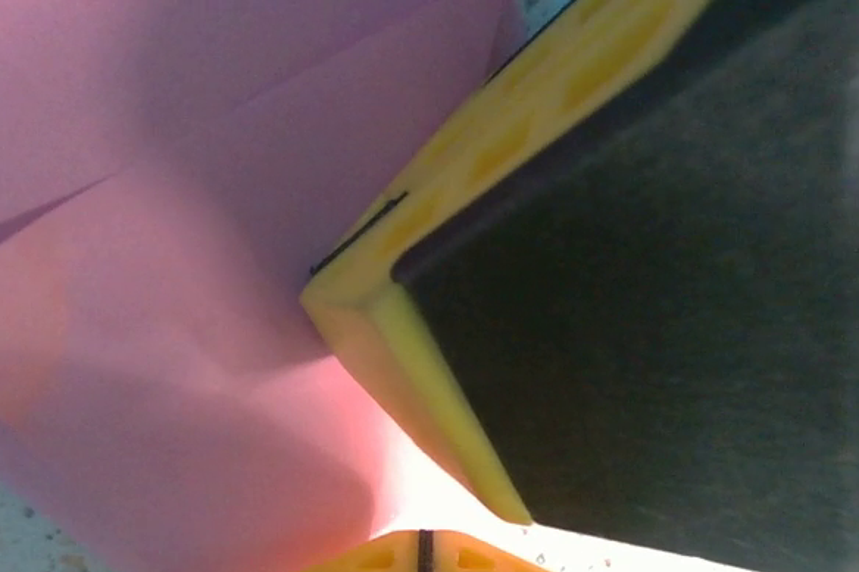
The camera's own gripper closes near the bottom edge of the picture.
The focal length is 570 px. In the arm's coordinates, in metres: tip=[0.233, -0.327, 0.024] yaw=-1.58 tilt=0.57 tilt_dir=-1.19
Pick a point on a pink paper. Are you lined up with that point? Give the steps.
Pink paper: at (134, 344)
Spot straight below the gripper: (390, 525)
Gap right in the picture ≈ -0.037 m
Gap up in the picture ≈ 0.039 m
Picture right, in the arm's axes = (cos(yaw), sin(yaw)) = (cos(-1.58), sin(-1.58)) = (-0.009, -1.000)
Picture up, in the arm's axes = (-sin(yaw), cos(yaw)) = (1.000, -0.009)
Move = gap right × picture right + gap up × picture up = -0.037 × (-0.009, -1.000) + 0.039 × (1.000, -0.009) = (0.039, 0.037) m
Target = tip + move = (0.233, -0.327) + (0.039, 0.037) = (0.272, -0.290) m
Distance to move = √(0.039² + 0.037²) = 0.054 m
Lined up (within 0.02 m)? 0.054 ≥ 0.02, so no
